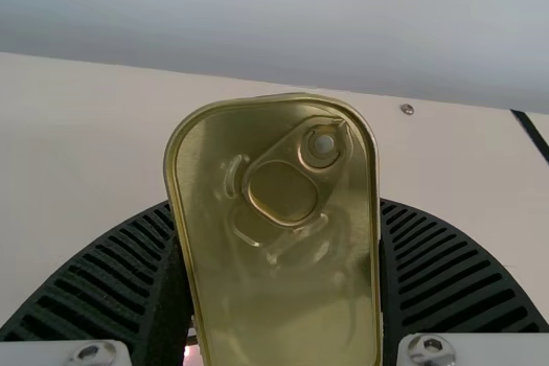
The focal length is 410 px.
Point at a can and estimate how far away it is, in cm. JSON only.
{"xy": [271, 176], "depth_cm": 10.5}
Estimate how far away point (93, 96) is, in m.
0.276
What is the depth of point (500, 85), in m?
0.506
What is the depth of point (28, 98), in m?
0.256
